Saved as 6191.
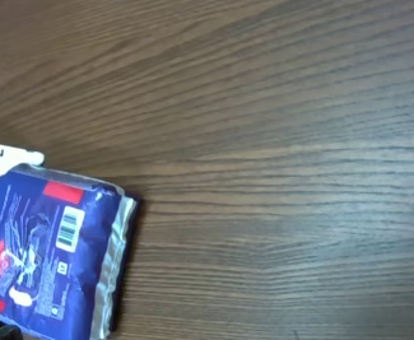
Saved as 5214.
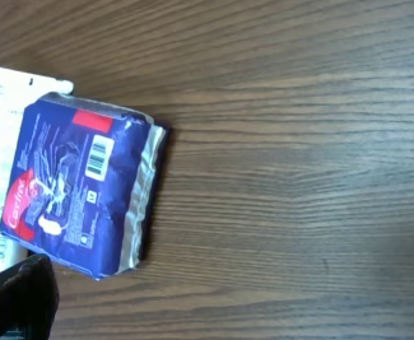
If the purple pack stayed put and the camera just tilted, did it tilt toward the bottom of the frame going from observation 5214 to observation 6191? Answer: No.
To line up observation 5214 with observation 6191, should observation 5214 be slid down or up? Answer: Down.
